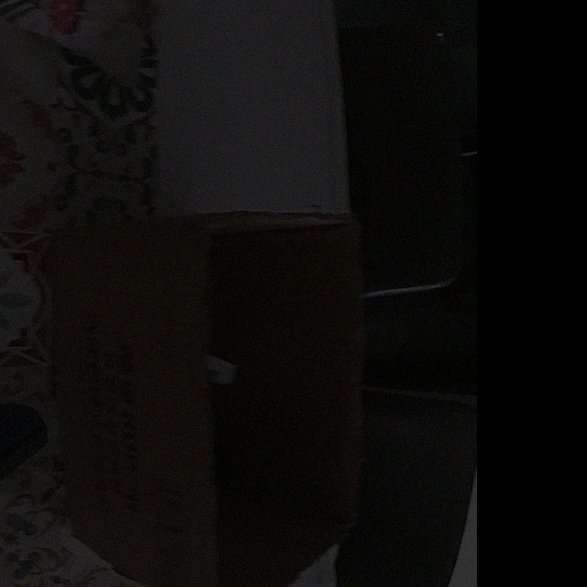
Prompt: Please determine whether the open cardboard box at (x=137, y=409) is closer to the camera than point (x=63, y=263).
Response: Yes.

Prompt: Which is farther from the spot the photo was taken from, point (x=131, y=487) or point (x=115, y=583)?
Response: Between point (x=131, y=487) and point (x=115, y=583), the one lying at greater depth is point (x=115, y=583).

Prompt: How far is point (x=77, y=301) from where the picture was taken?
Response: The distance from the camera to point (x=77, y=301) is 312 millimetres.

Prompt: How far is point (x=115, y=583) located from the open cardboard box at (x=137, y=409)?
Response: From point (x=115, y=583) to the open cardboard box at (x=137, y=409) it is 223 millimetres.

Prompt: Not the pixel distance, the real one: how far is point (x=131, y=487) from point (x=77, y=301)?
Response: Measured in 3D, the distance from point (x=131, y=487) to point (x=77, y=301) is 119 millimetres.

